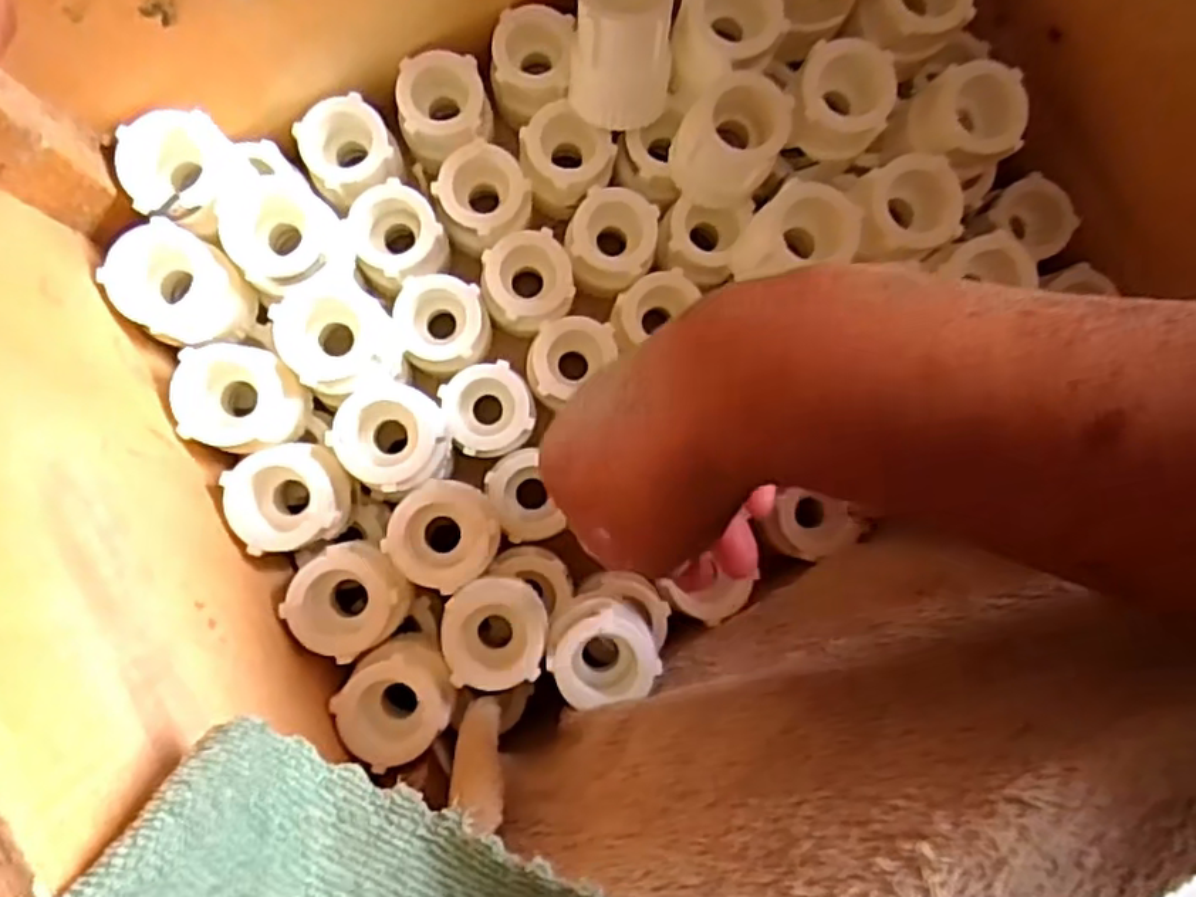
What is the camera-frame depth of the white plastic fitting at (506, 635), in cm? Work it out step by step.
Edge pixels: (493, 576), (493, 692)
True size across the view ≈ 4.2 cm
Size in pixels = 692 - 576 = 116 px
Focal length ≈ 860 px
Distance = focal length * true size / size in pixels = 860 * 4.2 / 116 = 31.1 cm
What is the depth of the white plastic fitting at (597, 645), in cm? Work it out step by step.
Edge pixels: (546, 663), (662, 663)
True size across the view ≈ 4.4 cm
Size in pixels = 662 - 546 = 116 px
Distance = focal length * true size / size in pixels = 860 * 4.4 / 116 = 32.6 cm
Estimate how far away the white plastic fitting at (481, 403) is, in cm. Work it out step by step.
Edge pixels: (470, 366), (507, 453)
True size across the view ≈ 4.0 cm
Size in pixels = sqrt((507 - 470)^2 + (453 - 366)^2) = 95 px
Distance = focal length * true size / size in pixels = 860 * 4.0 / 95 = 36.2 cm
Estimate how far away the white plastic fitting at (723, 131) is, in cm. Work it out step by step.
Edge pixels: (764, 75), (695, 203)
True size across the view ≈ 5.8 cm
Size in pixels = sqrt((764 - 695)^2 + (203 - 75)^2) = 145 px
Distance = focal length * true size / size in pixels = 860 * 5.8 / 145 = 34.4 cm
